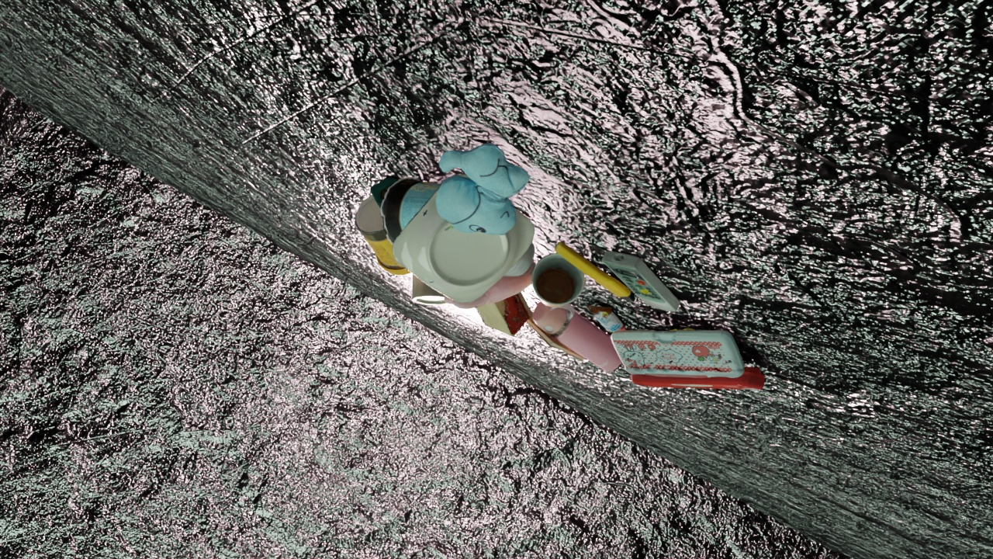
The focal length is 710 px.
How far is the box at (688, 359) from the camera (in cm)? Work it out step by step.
Opposite edges: (624, 367), (758, 368)
Actual span across the view ≈ 20.3 cm
Span in the image = √((758 − 624)² + (368 − 367)²) = 134 px
Depth = focal length × actual span / span in the image = 710 × 20.3 / 134 = 107.6 cm
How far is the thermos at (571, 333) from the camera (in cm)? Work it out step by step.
Opposite edges: (532, 316), (621, 362)
Actual span across the view ≈ 19.4 cm
Span in the image = √((621 − 532)² + (362 − 316)²) = 100 px
Depth = focal length × actual span / span in the image = 710 × 19.4 / 100 = 137.7 cm
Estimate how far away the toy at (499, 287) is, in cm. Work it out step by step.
Opposite edges: (448, 302), (533, 263)
Actual span across the view ≈ 15.2 cm
Span in the image = √((533 − 448)² + (302 − 263)²) = 94 px
Depth = focal length × actual span / span in the image = 710 × 15.2 / 94 = 114.8 cm
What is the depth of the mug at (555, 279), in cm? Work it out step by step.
Opposite edges: (536, 263), (578, 297)
Actual span across the view ≈ 8.3 cm
Span in the image = √((578 − 536)² + (297 − 263)²) = 54 px
Depth = focal length × actual span / span in the image = 710 × 8.3 / 54 = 109.1 cm
